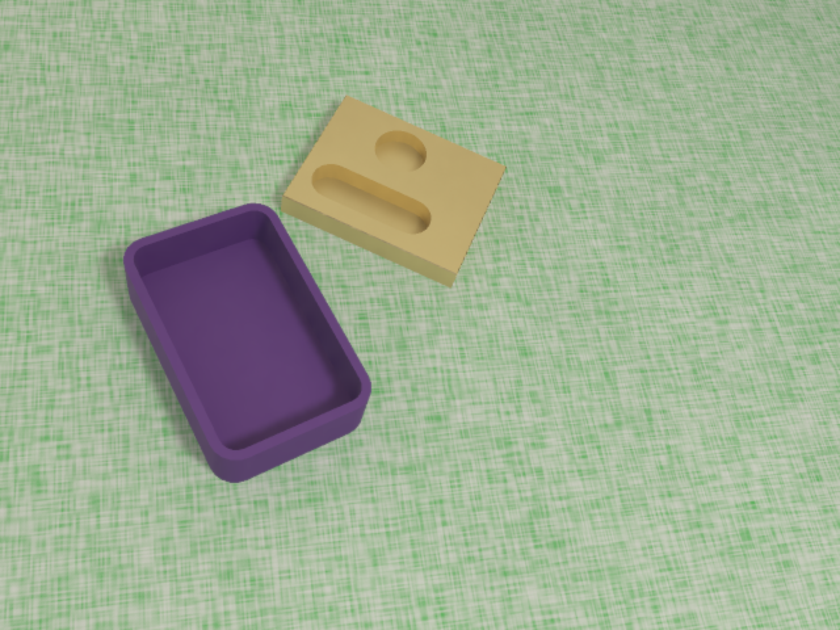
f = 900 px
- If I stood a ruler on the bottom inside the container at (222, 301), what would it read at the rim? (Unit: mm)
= 24
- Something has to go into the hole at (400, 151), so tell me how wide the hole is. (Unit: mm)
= 28
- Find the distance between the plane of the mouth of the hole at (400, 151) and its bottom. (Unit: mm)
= 9
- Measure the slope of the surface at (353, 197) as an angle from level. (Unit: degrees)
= 0
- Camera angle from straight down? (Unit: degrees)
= 31
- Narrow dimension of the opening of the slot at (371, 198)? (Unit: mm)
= 22
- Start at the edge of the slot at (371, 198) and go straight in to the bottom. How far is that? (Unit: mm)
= 11
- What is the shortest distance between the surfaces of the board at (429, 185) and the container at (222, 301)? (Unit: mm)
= 19
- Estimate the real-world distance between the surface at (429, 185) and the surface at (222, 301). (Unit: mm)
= 123
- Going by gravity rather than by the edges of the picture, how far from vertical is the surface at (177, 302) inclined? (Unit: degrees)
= 90
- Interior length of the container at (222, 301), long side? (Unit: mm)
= 105
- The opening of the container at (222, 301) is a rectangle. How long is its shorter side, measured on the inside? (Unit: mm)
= 65
